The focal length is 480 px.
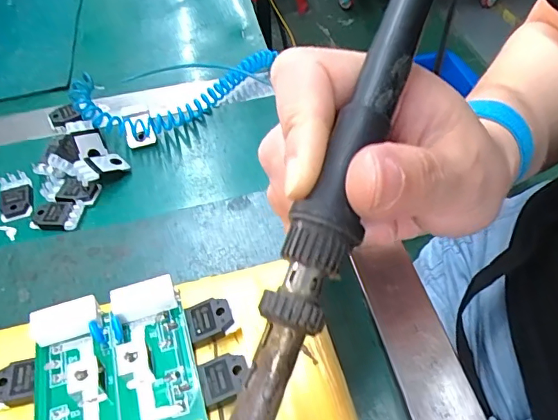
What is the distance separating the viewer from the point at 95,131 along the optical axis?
27.2 cm

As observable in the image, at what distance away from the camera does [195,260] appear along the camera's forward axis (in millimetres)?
226

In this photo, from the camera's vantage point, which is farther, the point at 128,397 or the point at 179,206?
the point at 179,206

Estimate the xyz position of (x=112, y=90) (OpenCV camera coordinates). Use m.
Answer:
(-0.103, -0.074, 0.300)

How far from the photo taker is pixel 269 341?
133 mm

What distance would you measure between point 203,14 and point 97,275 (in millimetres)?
237

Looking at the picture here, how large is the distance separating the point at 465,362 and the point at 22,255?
1.010 ft

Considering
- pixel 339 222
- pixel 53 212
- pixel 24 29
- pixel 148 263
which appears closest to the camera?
pixel 339 222

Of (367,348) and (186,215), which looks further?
(186,215)

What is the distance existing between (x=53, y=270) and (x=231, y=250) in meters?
0.084

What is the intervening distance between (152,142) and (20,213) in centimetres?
7.8

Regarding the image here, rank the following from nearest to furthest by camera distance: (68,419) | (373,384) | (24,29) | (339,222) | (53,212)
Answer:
(339,222)
(68,419)
(373,384)
(53,212)
(24,29)

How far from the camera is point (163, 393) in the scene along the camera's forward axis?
162mm

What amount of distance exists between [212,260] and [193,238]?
0.016 m

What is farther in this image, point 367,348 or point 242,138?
point 242,138

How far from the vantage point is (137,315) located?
180 mm

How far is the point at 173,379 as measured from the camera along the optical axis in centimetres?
16.5

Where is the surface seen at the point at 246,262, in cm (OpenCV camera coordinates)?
(-1.5, 2.4, 22.4)

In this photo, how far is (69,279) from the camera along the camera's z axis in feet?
0.728

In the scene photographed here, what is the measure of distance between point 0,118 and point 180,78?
11.5 cm

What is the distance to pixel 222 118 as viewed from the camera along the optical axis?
28.8cm

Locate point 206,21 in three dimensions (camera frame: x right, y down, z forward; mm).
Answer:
(-55, -142, 366)

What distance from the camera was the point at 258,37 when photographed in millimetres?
343
